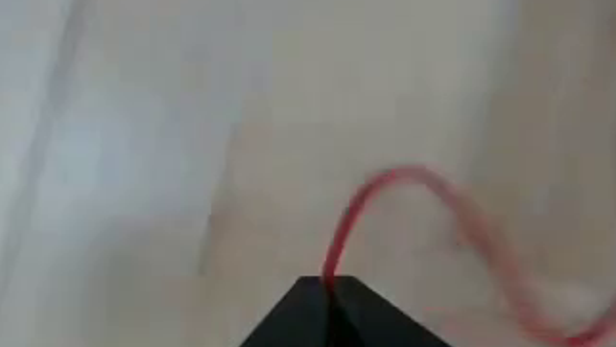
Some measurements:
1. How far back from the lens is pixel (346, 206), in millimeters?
Maybe 137 millimeters.
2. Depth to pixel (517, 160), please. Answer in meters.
Around 0.137 meters.
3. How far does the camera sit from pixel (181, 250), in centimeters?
Maybe 13.7 centimeters.
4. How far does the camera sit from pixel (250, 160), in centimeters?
It's roughly 13.7 centimeters from the lens.
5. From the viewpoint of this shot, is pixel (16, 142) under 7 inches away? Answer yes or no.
yes
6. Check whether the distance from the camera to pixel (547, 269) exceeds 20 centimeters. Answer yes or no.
no
